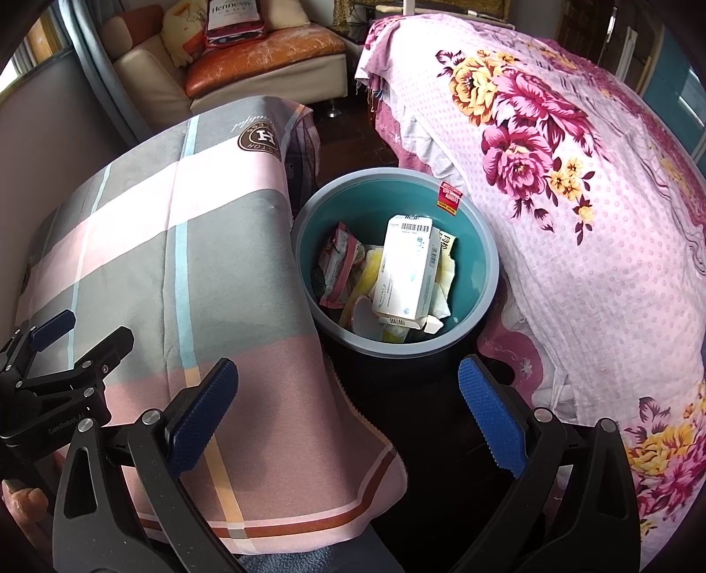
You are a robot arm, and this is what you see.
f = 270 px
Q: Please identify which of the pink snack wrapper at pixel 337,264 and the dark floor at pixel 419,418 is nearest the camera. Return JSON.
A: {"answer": "pink snack wrapper"}
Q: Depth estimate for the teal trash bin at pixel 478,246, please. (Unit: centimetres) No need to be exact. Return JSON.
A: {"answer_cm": 30}
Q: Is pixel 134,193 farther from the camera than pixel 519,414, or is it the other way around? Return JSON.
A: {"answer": "pixel 134,193"}
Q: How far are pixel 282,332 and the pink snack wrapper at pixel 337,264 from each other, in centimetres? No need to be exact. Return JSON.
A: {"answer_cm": 17}
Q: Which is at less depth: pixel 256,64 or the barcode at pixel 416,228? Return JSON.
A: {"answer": "barcode at pixel 416,228"}
